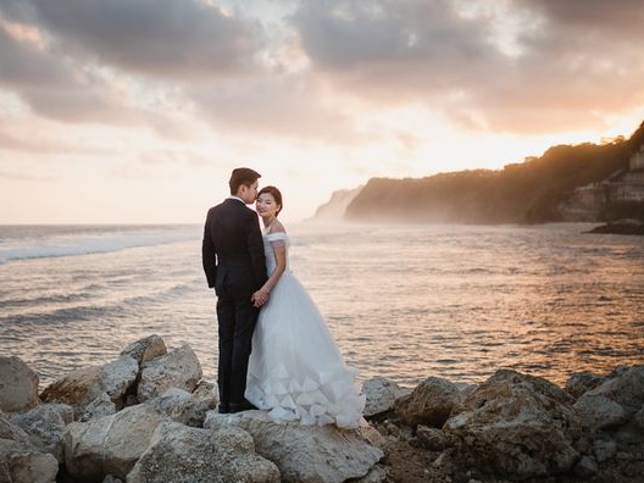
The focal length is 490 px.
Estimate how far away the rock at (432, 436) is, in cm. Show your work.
Edge pixels: (416, 438), (446, 438)
Real size ≈ 33.6 cm
Size in pixels = 446 − 416 = 30 px
Depth = focal length × real size / size in pixels = 490 × 33.6 / 30 = 548.8 cm
